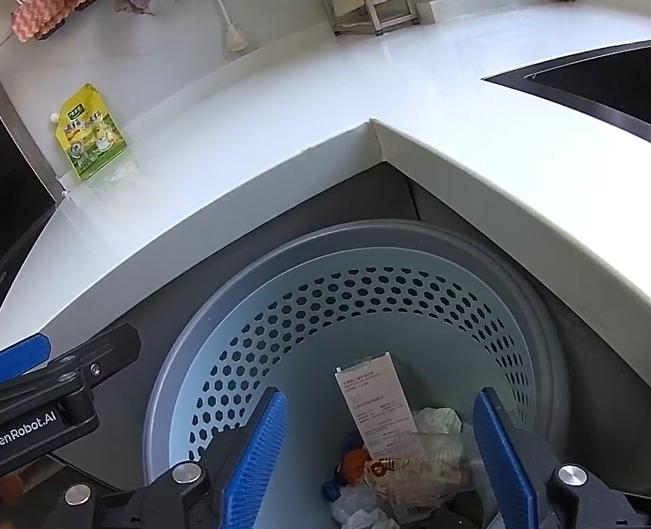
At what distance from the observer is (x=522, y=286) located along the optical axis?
0.190 m

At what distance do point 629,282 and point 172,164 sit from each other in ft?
1.369

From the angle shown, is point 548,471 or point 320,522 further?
point 320,522

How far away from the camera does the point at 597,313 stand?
12.1cm

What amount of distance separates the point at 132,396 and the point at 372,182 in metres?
0.290

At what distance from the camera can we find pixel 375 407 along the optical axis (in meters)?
0.348

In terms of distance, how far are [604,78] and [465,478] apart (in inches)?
16.39

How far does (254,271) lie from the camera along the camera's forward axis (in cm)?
30.0

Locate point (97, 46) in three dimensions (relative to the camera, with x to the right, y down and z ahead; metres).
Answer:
(-0.474, -0.448, 0.598)

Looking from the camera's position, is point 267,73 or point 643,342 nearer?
point 643,342

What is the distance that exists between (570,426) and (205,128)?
486mm

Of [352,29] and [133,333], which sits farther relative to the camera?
[352,29]

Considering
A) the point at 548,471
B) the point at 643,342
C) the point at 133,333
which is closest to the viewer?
the point at 548,471

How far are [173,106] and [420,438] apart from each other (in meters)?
0.742

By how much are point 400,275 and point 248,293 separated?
0.393 ft

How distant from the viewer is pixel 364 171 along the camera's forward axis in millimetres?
292

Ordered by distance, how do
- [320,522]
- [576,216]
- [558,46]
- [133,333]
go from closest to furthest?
[576,216], [133,333], [558,46], [320,522]

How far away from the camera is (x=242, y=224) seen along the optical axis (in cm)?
28.1

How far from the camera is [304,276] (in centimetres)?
31.3

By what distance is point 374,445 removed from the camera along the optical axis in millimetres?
350

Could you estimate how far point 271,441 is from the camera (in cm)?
10.4

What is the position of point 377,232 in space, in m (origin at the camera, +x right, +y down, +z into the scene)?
(0.036, -0.023, 0.276)

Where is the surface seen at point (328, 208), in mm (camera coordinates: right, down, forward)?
(2, -43, 302)
